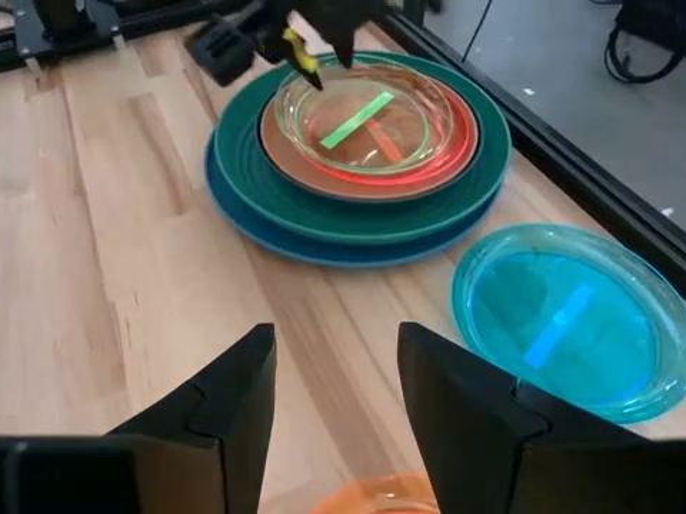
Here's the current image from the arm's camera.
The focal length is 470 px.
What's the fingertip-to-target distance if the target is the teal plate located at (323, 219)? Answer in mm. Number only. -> 250
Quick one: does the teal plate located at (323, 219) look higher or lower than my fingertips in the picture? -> higher
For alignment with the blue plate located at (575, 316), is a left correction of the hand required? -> no
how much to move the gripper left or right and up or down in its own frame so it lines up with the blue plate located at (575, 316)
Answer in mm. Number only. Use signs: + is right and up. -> [+185, -96]
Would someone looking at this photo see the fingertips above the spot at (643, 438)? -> yes
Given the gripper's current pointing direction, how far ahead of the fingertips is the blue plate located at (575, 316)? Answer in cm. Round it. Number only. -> 20
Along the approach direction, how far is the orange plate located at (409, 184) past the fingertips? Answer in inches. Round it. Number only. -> 10
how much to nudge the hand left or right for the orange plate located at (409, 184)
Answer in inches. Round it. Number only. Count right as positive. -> +3
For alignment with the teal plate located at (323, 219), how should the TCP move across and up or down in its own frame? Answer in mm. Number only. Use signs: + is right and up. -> [+8, -39]
